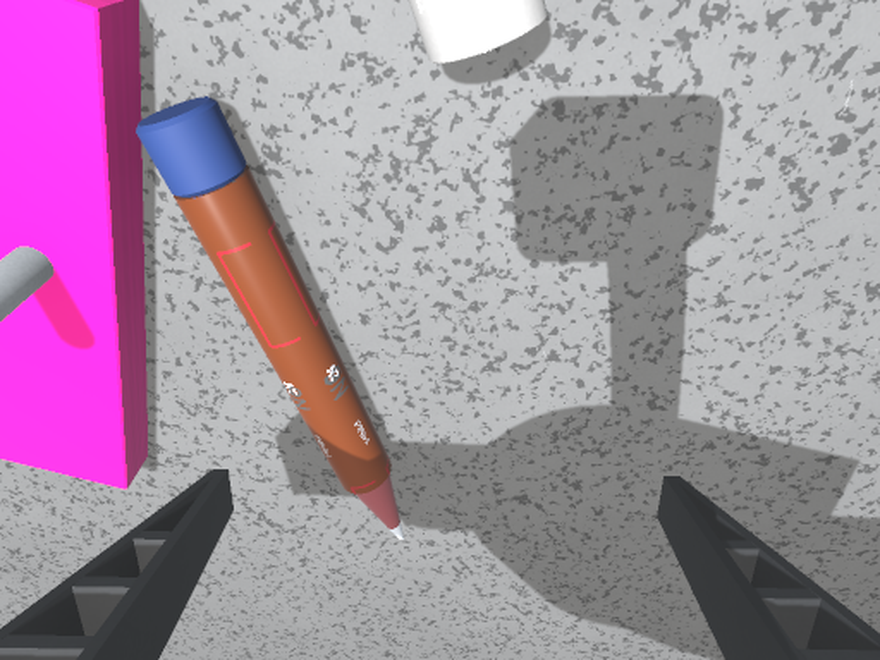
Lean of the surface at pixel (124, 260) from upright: 0°
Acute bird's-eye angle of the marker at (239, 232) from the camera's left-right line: 75°
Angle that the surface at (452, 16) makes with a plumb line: 71°
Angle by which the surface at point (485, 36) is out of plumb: 87°
